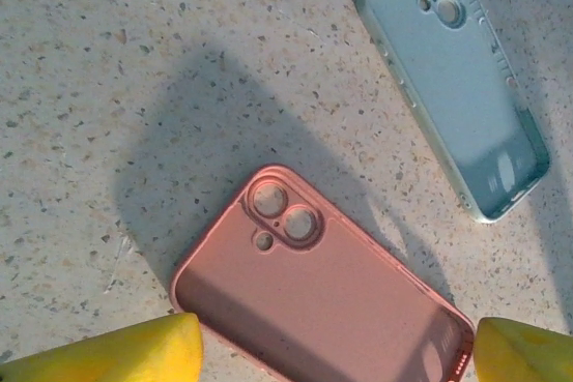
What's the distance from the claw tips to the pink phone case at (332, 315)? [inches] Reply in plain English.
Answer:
The pink phone case at (332, 315) is located 3.9 inches from the end effector's fingertips.
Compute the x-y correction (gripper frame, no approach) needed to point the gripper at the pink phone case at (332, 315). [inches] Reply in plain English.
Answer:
To center the pink phone case at (332, 315) on the tool axis, the gripper moves 0.1 inches to the left and 2.6 inches down.
